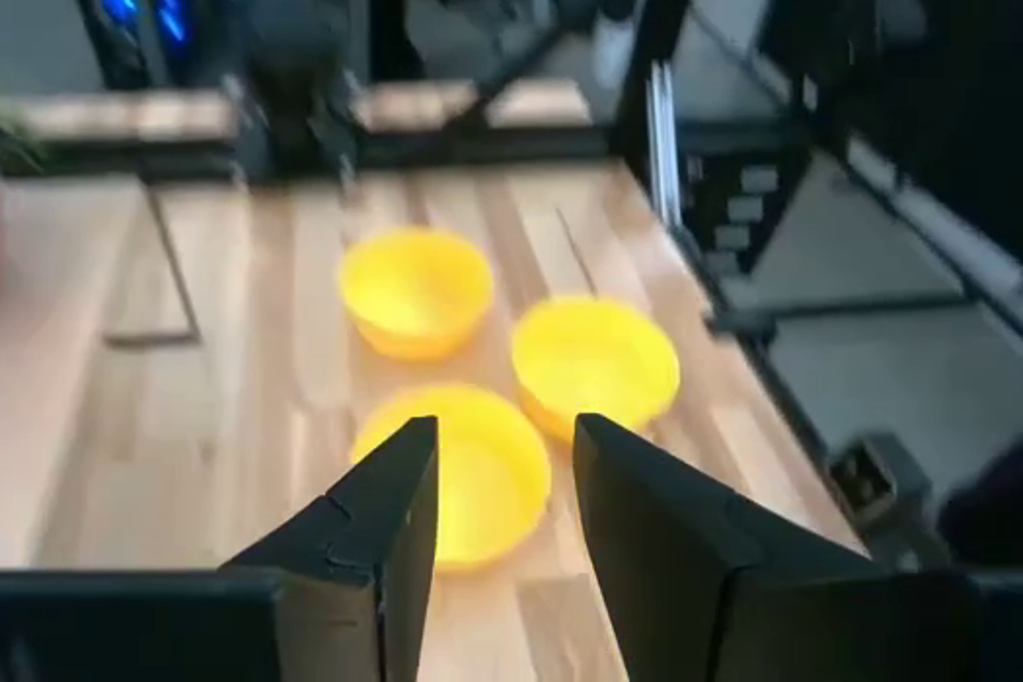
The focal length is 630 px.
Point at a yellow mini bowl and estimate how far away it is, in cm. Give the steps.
Location: (595, 361)
Opposite edges: (519, 377), (675, 351)
Size in the image = √((675 − 519)² + (377 − 351)²) = 158 px
True size ≈ 11.4 cm
Depth = focal length × true size / size in the image = 630 × 11.4 / 158 = 45.5 cm
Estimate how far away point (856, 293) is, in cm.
188.3
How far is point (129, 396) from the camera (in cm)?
45.8
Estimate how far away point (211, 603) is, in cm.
3.5
